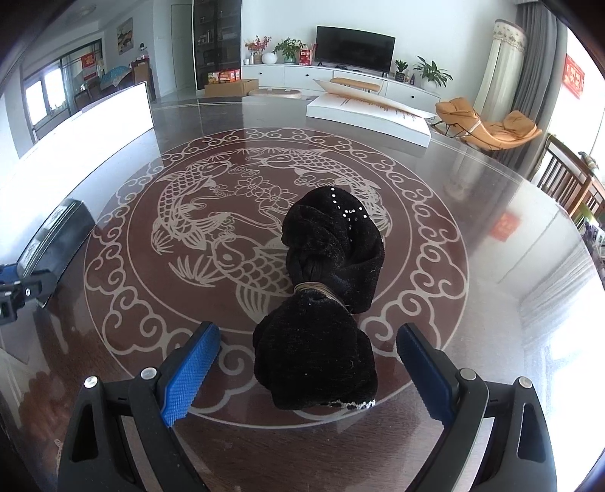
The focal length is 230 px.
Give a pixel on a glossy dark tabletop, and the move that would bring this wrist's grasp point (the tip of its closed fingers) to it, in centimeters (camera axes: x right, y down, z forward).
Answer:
(491, 197), offset (26.0, -12.5, 11.3)

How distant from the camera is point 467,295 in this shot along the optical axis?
0.142m

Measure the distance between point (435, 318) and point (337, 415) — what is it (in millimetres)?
85

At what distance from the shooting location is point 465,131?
1.267 m

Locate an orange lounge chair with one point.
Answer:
(493, 136)

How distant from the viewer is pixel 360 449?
3.32 inches

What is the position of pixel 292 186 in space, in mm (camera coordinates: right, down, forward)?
(-13, -67, 204)

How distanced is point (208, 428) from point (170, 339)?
55 millimetres

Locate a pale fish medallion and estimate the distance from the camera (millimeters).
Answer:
(235,211), 179 millimeters

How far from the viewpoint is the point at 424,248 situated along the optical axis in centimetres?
16.7

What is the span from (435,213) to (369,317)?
13.6 centimetres

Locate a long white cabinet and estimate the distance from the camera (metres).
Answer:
(302, 77), 2.110 metres

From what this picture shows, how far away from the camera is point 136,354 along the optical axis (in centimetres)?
10.2

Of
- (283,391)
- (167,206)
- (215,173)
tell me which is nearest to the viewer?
(283,391)

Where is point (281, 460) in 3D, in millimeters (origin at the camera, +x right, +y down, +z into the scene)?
(-12, 95, 80)

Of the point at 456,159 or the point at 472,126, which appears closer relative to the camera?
the point at 456,159

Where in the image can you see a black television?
(355, 49)

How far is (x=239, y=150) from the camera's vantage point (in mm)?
248

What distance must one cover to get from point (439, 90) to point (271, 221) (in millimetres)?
2859

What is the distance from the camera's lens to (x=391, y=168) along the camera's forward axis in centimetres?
24.3

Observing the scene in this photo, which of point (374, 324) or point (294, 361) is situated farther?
point (374, 324)

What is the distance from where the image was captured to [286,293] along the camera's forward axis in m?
0.137
